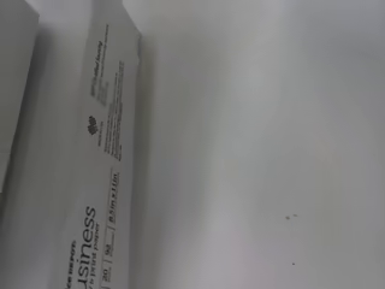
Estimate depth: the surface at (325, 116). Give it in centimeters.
16.7 centimeters
